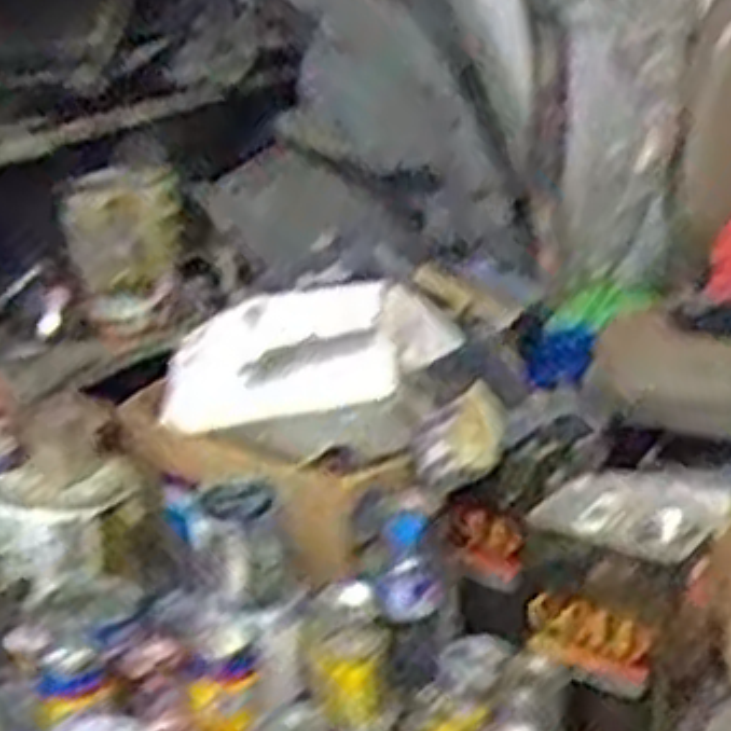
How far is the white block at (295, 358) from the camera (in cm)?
162.5
